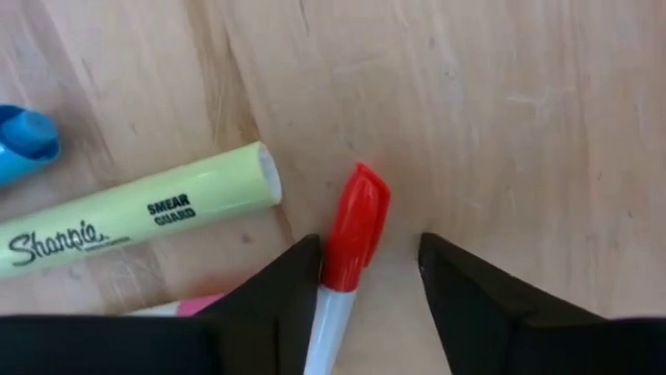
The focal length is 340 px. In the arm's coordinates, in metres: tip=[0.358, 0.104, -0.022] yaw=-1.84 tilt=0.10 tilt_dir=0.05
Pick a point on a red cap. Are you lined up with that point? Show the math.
Red cap: at (357, 213)
Where the gripper would land: (367, 246)
Gap right in the image ≈ -0.004 m
Gap up in the image ≈ 0.020 m
Image right, in the arm's axes = (cos(yaw), sin(yaw)) = (cos(-1.84), sin(-1.84)) = (-0.266, -0.964)
Image up, in the arm's axes = (-sin(yaw), cos(yaw)) = (0.964, -0.266)
Move = gap right * image right + gap up * image up = -0.004 * (-0.266, -0.964) + 0.020 * (0.964, -0.266) = (0.020, -0.001) m
Goal = tip + move = (0.358, 0.104) + (0.020, -0.001) = (0.378, 0.103) m
Distance to move = sqrt(0.020^2 + (-0.001)^2) = 0.02002 m
Lined up (within 0.02 m)? 0.02002 >= 0.02, so no
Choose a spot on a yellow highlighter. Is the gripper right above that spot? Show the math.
Yellow highlighter: at (136, 225)
Where the gripper would land: (367, 246)
Gap right in the image ≈ -0.055 m
Gap up in the image ≈ 0.018 m
Image right, in the arm's axes = (cos(yaw), sin(yaw)) = (cos(-1.84), sin(-1.84)) = (-0.266, -0.964)
Image up, in the arm's axes = (-sin(yaw), cos(yaw)) = (0.964, -0.266)
Move = gap right * image right + gap up * image up = -0.055 * (-0.266, -0.964) + 0.018 * (0.964, -0.266) = (0.032, 0.048) m
Goal = tip + move = (0.358, 0.104) + (0.032, 0.048) = (0.390, 0.152) m
Distance to move = sqrt(0.032^2 + 0.048^2) = 0.058 m
Lined up (within 0.02 m)? 0.058 >= 0.02, so no
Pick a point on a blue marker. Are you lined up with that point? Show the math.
Blue marker: at (22, 141)
Where the gripper would land: (367, 246)
Gap right in the image ≈ -0.078 m
Gap up in the image ≈ 0.038 m
Image right, in the arm's axes = (cos(yaw), sin(yaw)) = (cos(-1.84), sin(-1.84)) = (-0.266, -0.964)
Image up, in the arm's axes = (-sin(yaw), cos(yaw)) = (0.964, -0.266)
Move = gap right * image right + gap up * image up = -0.078 * (-0.266, -0.964) + 0.038 * (0.964, -0.266) = (0.057, 0.065) m
Goal = tip + move = (0.358, 0.104) + (0.057, 0.065) = (0.415, 0.169) m
Distance to move = sqrt(0.057^2 + 0.065^2) = 0.086 m
Lined up (within 0.02 m)? 0.086 >= 0.02, so no
